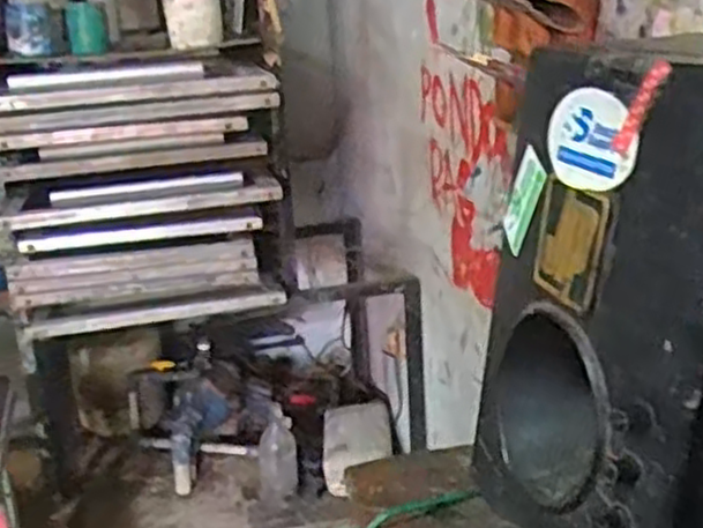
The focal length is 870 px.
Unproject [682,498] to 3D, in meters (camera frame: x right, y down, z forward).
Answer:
(0.142, 0.101, 0.379)

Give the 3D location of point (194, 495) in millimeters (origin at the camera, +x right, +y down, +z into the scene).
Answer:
(-416, 611, 2290)

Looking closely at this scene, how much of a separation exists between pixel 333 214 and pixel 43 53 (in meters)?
1.037

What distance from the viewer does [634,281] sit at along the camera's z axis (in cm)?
39.9

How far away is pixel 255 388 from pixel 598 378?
6.488ft

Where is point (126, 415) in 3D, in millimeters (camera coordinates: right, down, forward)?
(-603, 404, 2306)

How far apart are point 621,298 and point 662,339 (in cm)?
3.0

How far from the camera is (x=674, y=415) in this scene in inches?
14.83

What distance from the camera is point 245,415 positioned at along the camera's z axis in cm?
236.0

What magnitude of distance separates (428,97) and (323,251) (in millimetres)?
956

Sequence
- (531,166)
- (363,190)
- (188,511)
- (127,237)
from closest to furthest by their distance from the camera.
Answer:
(531,166) < (127,237) < (188,511) < (363,190)

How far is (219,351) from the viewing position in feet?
8.159

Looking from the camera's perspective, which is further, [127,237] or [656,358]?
[127,237]

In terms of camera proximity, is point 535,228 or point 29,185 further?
point 29,185

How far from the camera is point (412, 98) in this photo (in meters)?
1.936

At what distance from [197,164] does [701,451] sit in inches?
55.52

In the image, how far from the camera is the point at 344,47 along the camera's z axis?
242.9cm

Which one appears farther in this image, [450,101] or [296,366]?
[296,366]

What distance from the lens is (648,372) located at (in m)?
0.388

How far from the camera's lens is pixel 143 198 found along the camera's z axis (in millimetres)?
1689

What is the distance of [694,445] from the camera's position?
14.66 inches

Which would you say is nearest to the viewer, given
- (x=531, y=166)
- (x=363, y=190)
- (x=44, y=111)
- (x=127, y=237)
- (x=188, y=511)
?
(x=531, y=166)

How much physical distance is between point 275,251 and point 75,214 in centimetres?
41.7
